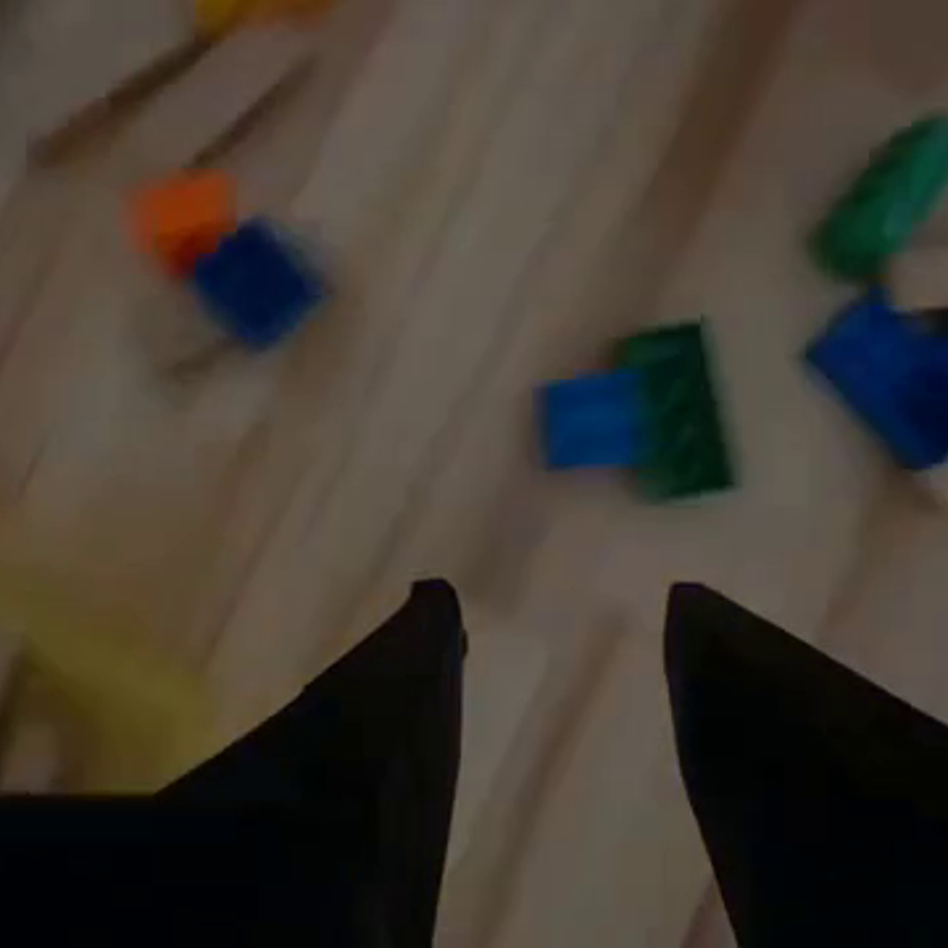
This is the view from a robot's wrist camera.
If you cropped rows off the bottom of the photo one at a time, which of the blue brick at 259,285 or the green brick at 685,470 would disappear first? Answer: The green brick.
If the green brick at 685,470 were pushed sideways until it fit snugly against the blue brick at 259,285, which way would it travel in the photo, right or left? Answer: Left.
Would it be false to say the green brick at 685,470 is to the left of the blue brick at 259,285 from the camera's view? Answer: Yes.
